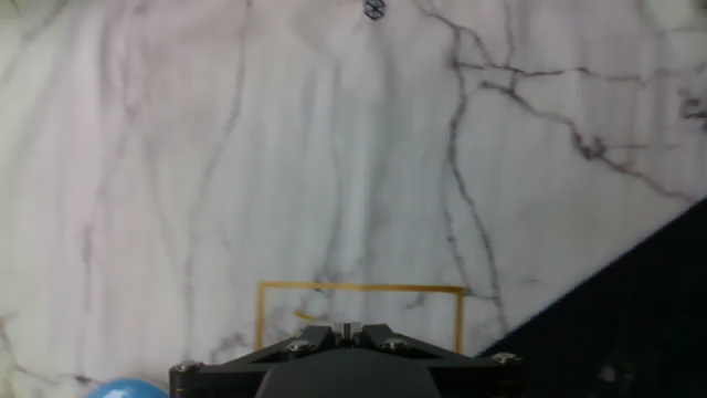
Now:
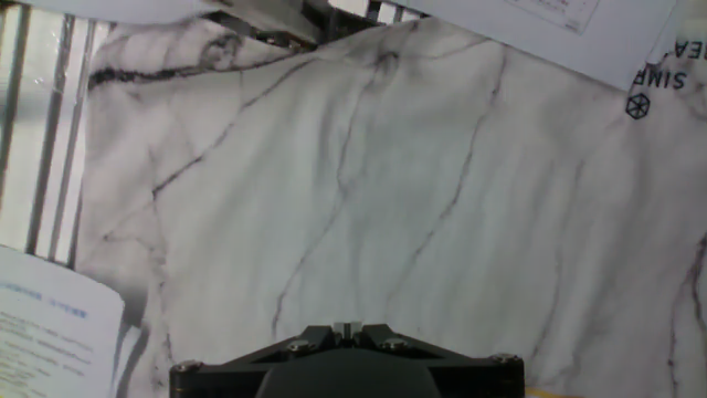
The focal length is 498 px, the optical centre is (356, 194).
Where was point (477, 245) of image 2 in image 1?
[263, 154]
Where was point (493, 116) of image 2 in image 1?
[253, 29]
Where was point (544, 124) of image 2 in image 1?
[298, 32]
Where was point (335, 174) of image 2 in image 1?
[120, 99]
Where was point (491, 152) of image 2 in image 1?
[258, 62]
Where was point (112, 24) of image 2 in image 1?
out of view
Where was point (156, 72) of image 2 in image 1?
out of view
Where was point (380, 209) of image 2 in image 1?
[167, 129]
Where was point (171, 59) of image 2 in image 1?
out of view
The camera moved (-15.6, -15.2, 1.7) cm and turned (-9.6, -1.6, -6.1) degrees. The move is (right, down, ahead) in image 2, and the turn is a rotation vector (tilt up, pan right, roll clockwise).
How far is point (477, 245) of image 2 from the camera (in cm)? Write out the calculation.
In image 1: (263, 154)
Lens distortion: small
With the camera's turn undone = (263, 154) rotated by (9.6, 1.6, 6.1) degrees = (284, 59)
Shift in x = 284 - 477 = -193 px
Pixels from centre = 284 - 356 = -72 px
Depth = (focal length * move right - pixels from centre * move ahead) / shift = (498 * (-15.6) - (-72) * 1.7) / (-193) = (-7768.8 - (-122.4)) / (-193) = -7646.4 / (-193) = 39.6 cm
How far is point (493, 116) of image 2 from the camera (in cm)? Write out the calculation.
In image 1: (253, 29)
Lens distortion: small
With the camera's turn undone = (253, 29) rotated by (9.6, 1.6, 6.1) degrees = (284, -79)
Shift in x = 284 - 493 = -209 px
Pixels from centre = 284 - 356 = -72 px
Depth = (focal length * move right - pixels from centre * move ahead) / shift = (498 * (-15.6) - (-72) * 1.7) / (-209) = (-7768.8 - (-122.4)) / (-209) = -7646.4 / (-209) = 36.6 cm
